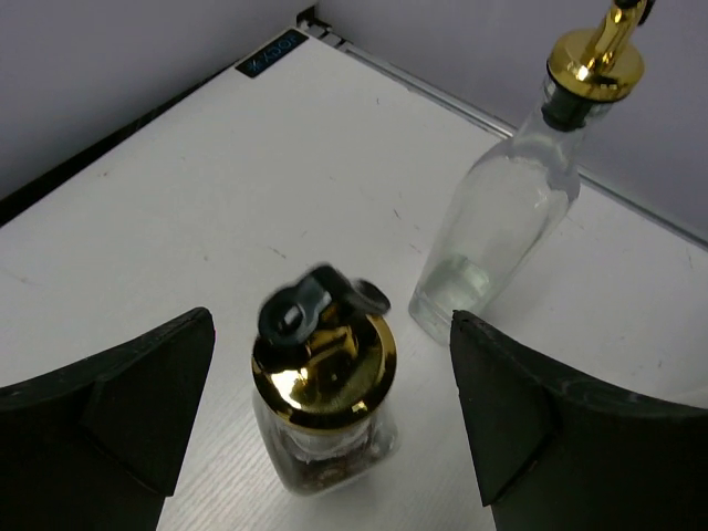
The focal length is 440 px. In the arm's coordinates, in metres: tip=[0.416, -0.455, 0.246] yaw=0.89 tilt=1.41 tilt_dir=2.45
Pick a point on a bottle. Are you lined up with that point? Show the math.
Bottle: at (522, 187)
Where the gripper would land if it went straight down: (324, 433)
Gap right in the picture ≈ 0.095 m
Gap up in the picture ≈ 0.082 m
Picture right, in the arm's axes = (cos(yaw), sin(yaw)) = (cos(0.89), sin(0.89)) = (0.629, 0.777)
Picture up, in the arm's axes = (-sin(yaw), cos(yaw)) = (-0.777, 0.629)
Move = gap right * picture right + gap up * picture up = 0.095 * (0.629, 0.777) + 0.082 * (-0.777, 0.629) = (-0.004, 0.125) m
Target = tip + move = (0.416, -0.455) + (-0.004, 0.125) = (0.412, -0.330) m
Length of the move = sqrt((-0.004)^2 + 0.125^2) = 0.125 m
Lined up (within 0.02 m)? 0.125 >= 0.02, so no
